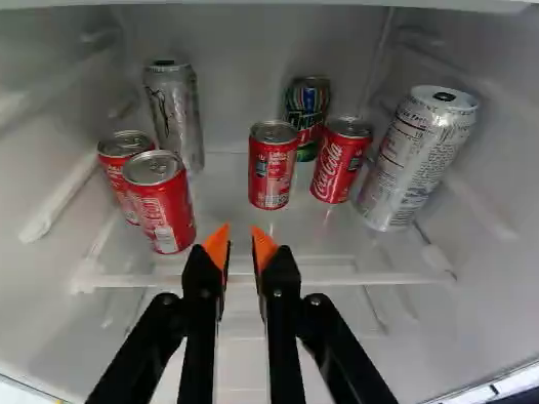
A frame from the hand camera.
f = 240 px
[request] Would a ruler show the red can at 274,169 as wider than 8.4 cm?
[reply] No
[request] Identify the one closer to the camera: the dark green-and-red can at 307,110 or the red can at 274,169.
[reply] red can
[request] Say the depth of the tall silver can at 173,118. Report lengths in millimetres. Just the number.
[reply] 314
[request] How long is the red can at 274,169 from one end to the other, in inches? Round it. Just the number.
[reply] 4
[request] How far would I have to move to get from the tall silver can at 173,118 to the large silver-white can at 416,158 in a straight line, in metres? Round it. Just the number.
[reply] 0.27
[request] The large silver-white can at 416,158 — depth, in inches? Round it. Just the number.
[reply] 9
